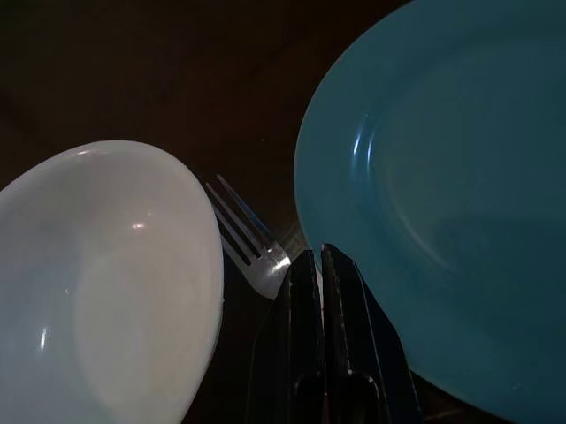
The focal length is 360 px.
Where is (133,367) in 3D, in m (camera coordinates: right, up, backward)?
(-0.067, -0.068, -0.152)

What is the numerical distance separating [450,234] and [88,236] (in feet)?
0.548

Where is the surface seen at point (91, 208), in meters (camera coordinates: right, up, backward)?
(-0.096, 0.001, -0.171)

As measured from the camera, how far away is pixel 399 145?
0.161 metres

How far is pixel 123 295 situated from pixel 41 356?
43mm

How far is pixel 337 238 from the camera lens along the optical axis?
0.141m

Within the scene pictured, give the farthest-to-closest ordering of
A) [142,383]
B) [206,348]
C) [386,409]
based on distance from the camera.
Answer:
[142,383], [206,348], [386,409]

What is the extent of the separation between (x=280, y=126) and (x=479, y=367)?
0.488 ft

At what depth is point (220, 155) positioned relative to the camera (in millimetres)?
207

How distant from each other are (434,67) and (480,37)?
23mm

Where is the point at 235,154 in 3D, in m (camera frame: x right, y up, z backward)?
(-0.030, 0.032, -0.204)

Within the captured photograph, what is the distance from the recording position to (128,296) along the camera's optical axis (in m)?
0.167

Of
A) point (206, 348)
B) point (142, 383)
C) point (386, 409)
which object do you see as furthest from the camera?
point (142, 383)

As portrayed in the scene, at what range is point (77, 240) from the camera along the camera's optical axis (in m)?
0.175

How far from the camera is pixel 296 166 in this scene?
16.2cm

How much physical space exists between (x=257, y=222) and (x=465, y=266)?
96 millimetres

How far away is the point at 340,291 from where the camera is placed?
8.0 centimetres

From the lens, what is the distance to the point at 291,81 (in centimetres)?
21.5

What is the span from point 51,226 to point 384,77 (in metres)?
0.176

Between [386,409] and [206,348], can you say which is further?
[206,348]

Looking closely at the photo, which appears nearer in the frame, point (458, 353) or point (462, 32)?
point (458, 353)

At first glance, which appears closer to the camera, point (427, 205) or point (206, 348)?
point (206, 348)

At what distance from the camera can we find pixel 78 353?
162mm
